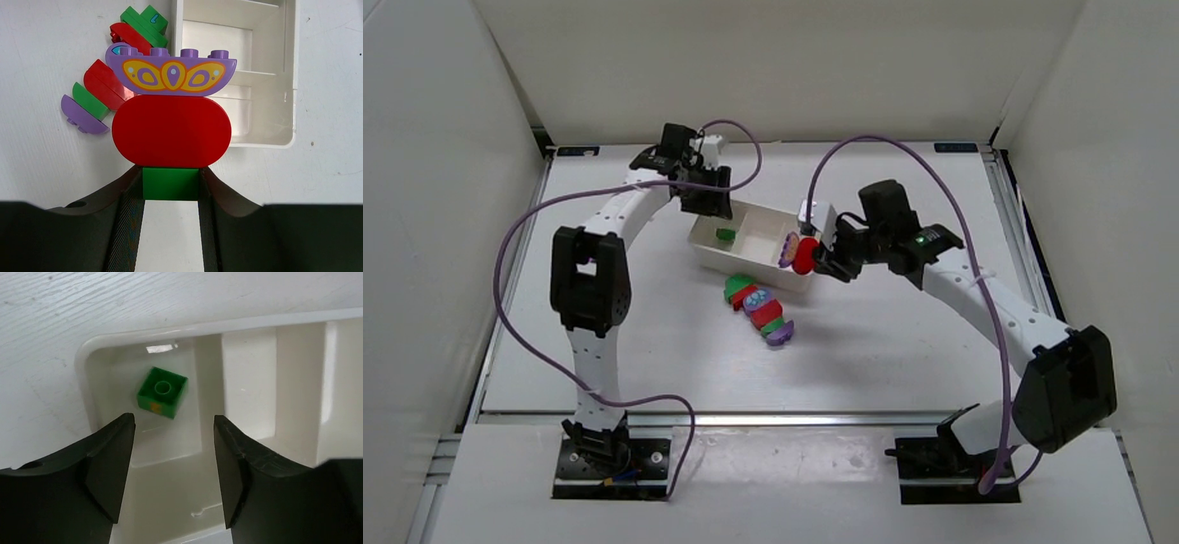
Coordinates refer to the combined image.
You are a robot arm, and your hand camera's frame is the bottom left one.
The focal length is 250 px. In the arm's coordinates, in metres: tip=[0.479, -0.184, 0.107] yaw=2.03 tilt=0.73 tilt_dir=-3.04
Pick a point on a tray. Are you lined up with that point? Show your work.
Tray: pixel (238, 326)
Going straight down, the gripper lands at: (152, 395)
Error right in the image ≈ 0.037 m
Error up in the image ≈ 0.055 m
Image right, in the arm's axes = (cos(yaw), sin(yaw)) = (cos(2.03), sin(2.03)) = (-0.443, 0.896)
Image up, in the arm's axes = (-sin(yaw), cos(yaw)) = (-0.896, -0.443)
Move = error right × image right + error up × image up = 0.037 × (-0.443, 0.896) + 0.055 × (-0.896, -0.443) = (-0.066, 0.009) m
New position = tip + move = (0.479, -0.184) + (-0.066, 0.009) = (0.413, -0.175) m
Length of the move = √((-0.066)² + 0.009²) = 0.067 m
Lined up (within 0.02 m)? 0.067 ≥ 0.02, so no
